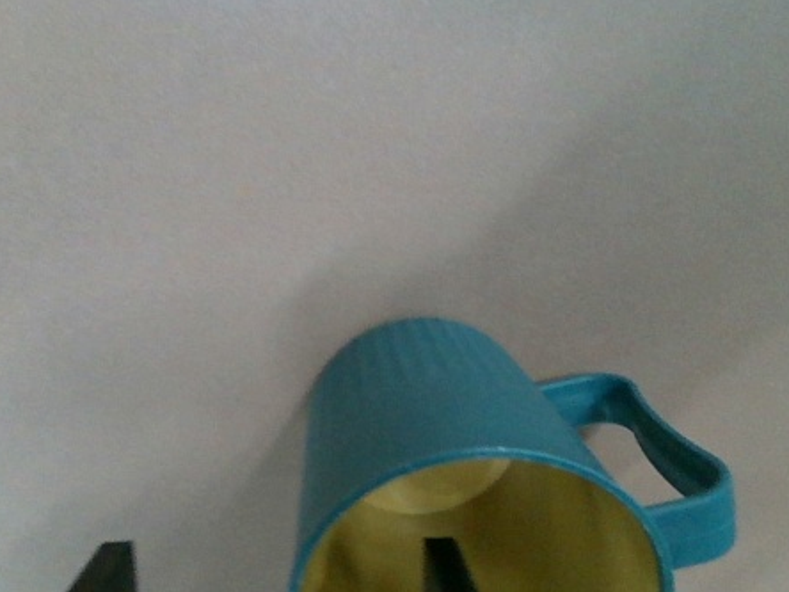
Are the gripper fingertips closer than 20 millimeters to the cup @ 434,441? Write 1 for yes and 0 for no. 0
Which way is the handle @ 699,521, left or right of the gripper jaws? right
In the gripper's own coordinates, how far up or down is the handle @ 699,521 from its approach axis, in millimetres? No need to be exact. up by 11 millimeters
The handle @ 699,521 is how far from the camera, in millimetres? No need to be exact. around 160 millimeters
